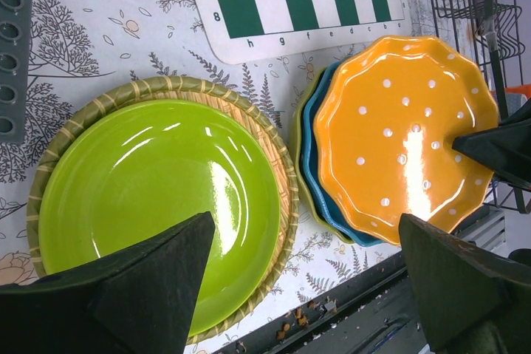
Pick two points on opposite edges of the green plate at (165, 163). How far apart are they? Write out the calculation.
True size ≈ 14.9 cm
Edges: (60, 161), (272, 251)
Size in the image = sqrt((272 - 60)^2 + (251 - 161)^2) = 230 px
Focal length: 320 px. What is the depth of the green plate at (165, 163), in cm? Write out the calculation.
Depth = focal length * true size / size in the image = 320 * 14.9 / 230 = 20.7 cm
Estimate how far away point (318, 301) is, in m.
0.334
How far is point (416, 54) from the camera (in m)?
0.305
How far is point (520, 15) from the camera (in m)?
0.579
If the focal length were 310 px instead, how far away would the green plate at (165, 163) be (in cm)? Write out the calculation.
Depth = focal length * true size / size in the image = 310 * 14.9 / 230 = 20.1 cm
